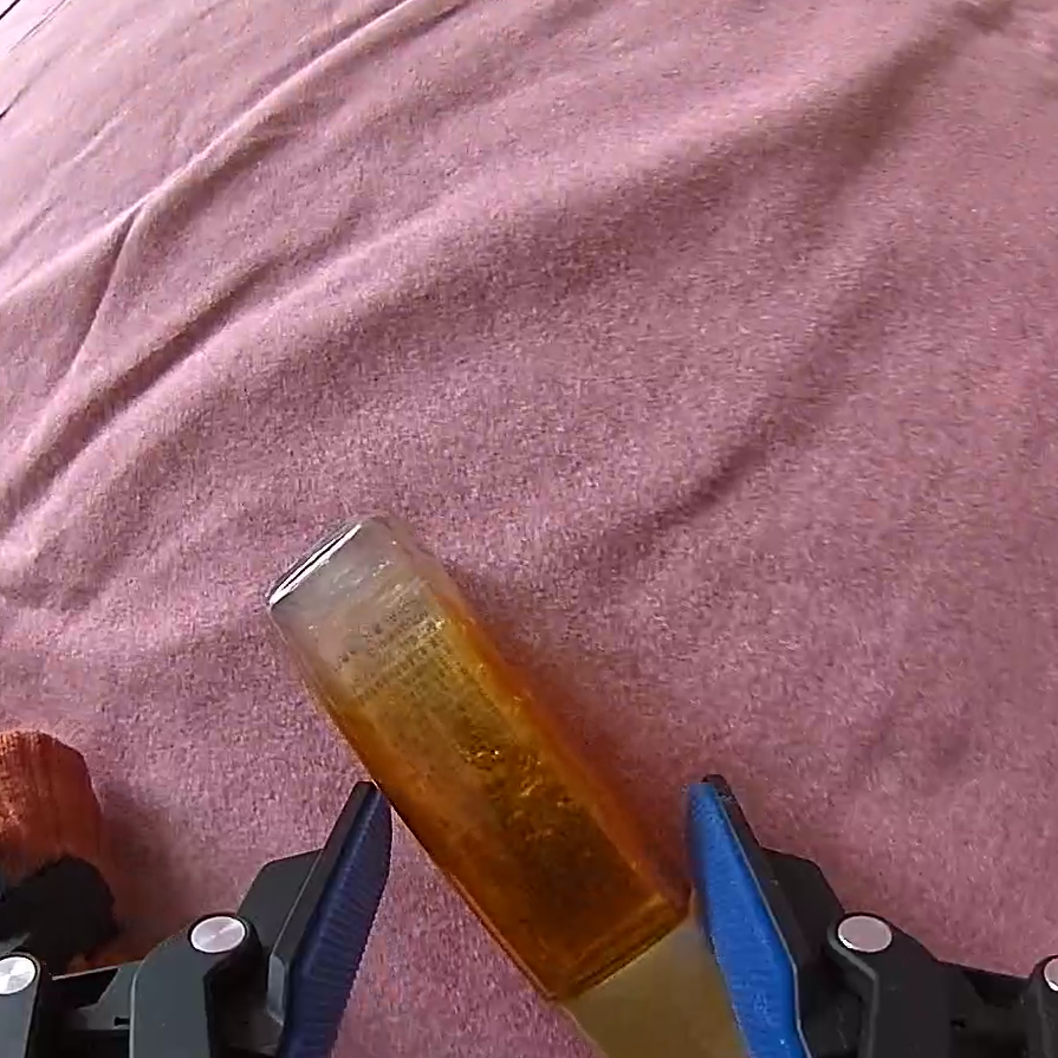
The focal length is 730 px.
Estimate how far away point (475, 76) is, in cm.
16.2
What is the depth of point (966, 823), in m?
0.11
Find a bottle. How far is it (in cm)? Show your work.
Position in the image: (488, 781)
Edge pixels: (455, 887), (598, 776)
Apparent span = sqrt((598 - 455)^2 + (887 - 776)^2) = 181 px
True span ≈ 2.8 cm
Depth = focal length * true span / apparent span = 730 * 2.8 / 181 = 11.3 cm
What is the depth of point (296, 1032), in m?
0.07
